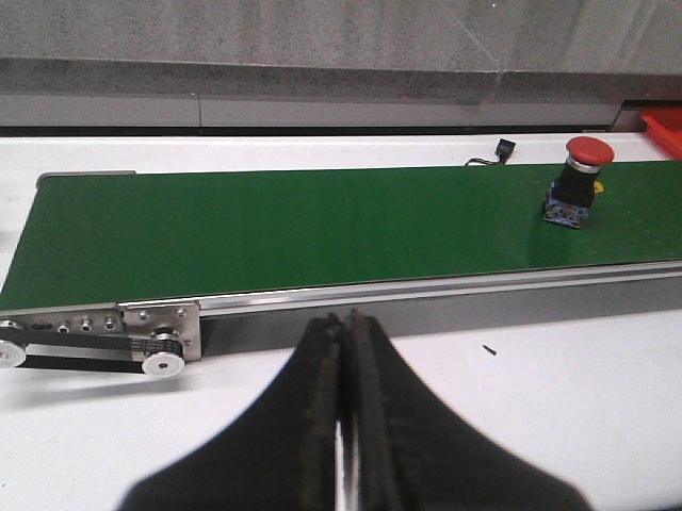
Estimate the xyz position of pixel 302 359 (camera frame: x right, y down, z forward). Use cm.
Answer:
(-0.7, 2.3, 9.6)

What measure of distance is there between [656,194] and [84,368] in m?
0.53

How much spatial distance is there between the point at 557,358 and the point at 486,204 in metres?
0.15

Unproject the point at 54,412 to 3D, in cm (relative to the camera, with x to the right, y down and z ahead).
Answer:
(-19.8, 12.4, 36.3)

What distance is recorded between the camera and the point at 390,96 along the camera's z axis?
65.6 centimetres

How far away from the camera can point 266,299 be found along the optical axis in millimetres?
380

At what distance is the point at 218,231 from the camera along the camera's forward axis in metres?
0.42

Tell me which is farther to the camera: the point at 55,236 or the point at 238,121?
the point at 238,121

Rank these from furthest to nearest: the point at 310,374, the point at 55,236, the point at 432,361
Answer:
the point at 432,361 → the point at 55,236 → the point at 310,374

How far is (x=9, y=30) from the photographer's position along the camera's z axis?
0.58 m

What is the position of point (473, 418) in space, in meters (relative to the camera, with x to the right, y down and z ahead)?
(0.100, 0.141, 0.397)

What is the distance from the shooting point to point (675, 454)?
0.39m

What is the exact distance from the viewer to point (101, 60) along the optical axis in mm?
560

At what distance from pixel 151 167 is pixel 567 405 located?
1.549 feet

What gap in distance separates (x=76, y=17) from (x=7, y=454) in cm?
50.6

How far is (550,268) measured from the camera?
0.43 m

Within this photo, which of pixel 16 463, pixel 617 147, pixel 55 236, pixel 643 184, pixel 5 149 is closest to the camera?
pixel 16 463

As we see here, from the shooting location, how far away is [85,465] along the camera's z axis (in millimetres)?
339

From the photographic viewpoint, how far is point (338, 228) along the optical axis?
43.8cm

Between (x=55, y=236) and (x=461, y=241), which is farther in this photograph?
(x=461, y=241)

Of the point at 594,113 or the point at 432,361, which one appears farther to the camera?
the point at 594,113

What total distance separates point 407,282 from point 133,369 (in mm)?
207

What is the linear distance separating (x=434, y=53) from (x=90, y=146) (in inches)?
17.07
